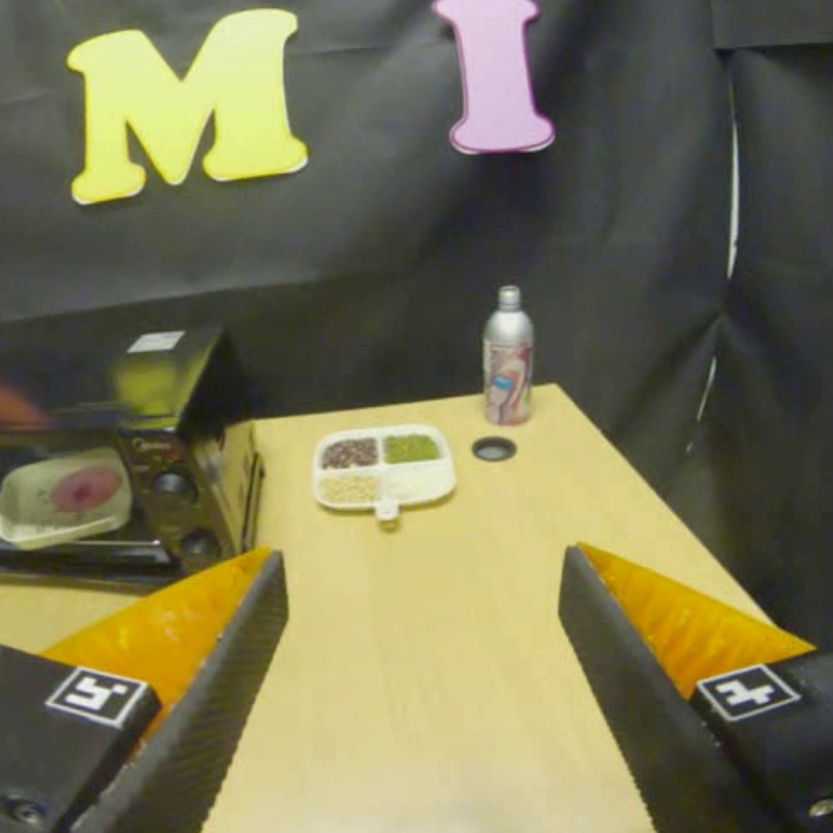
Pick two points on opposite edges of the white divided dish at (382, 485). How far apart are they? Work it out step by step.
Real span ≈ 15.6 cm
Opposite edges: (313, 480), (452, 466)
Span in pixels = √((452 − 313)² + (480 − 466)²) = 140 px
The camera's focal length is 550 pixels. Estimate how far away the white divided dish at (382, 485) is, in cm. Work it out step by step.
Distance from the camera = focal length × real span ÷ span in pixels = 550 × 15.6 ÷ 140 = 61.3 cm
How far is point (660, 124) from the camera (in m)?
0.73
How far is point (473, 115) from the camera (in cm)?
69.0
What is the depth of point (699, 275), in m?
0.83
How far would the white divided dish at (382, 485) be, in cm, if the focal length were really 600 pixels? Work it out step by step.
Distance from the camera = focal length × real span ÷ span in pixels = 600 × 15.6 ÷ 140 = 66.9 cm
